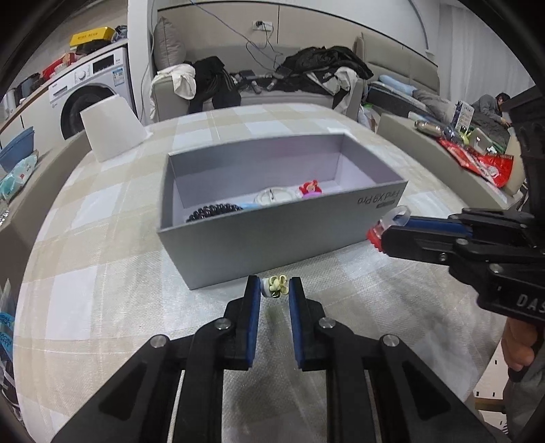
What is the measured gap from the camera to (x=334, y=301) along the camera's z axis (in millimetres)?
142

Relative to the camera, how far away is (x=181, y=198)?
0.186 metres

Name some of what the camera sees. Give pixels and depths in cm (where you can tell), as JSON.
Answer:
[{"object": "grey cardboard box", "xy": [259, 239], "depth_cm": 12.3}, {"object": "white bangle", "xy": [276, 196]}, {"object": "small pale yellow-green flower clip", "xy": [278, 285], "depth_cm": 12.7}]

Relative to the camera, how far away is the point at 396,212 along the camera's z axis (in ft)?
0.368

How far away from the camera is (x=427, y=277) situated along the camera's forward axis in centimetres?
15.4

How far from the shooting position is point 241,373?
106 millimetres

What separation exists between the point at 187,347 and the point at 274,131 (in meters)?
0.375

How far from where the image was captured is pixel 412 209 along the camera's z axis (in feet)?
0.722

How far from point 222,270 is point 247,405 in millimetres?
89

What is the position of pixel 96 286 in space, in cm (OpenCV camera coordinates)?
(-15.7, 4.8, 13.4)

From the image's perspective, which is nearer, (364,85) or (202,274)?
(202,274)

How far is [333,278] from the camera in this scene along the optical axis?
15.5 centimetres

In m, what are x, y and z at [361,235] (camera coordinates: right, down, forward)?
(0.079, 0.002, 0.175)

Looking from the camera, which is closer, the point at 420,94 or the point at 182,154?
the point at 182,154

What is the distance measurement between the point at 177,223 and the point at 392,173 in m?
0.181

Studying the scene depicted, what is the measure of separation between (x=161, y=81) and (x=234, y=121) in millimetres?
803

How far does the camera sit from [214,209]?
0.597 feet

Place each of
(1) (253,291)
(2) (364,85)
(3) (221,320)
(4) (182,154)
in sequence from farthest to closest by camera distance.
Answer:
(2) (364,85), (4) (182,154), (1) (253,291), (3) (221,320)
